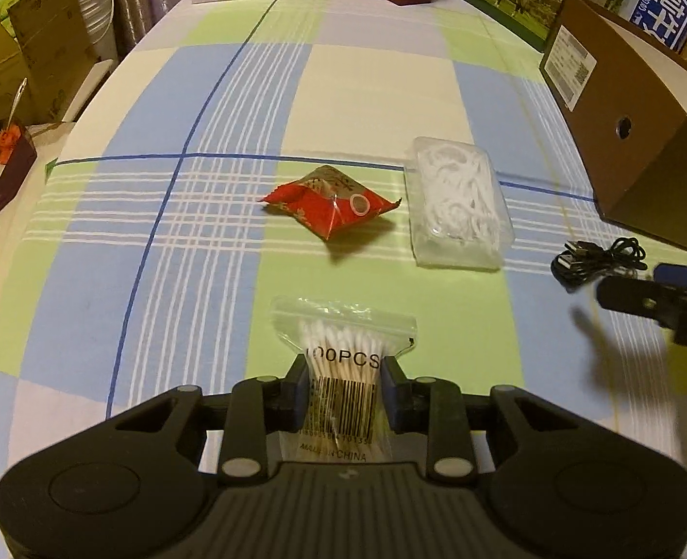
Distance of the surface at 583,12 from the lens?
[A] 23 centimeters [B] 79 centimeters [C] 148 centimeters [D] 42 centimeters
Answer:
A
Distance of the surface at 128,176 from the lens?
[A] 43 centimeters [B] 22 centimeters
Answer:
B
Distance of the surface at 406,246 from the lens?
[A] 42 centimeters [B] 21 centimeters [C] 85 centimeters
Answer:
B
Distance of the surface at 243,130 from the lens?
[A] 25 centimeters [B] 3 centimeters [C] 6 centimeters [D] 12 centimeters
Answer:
A
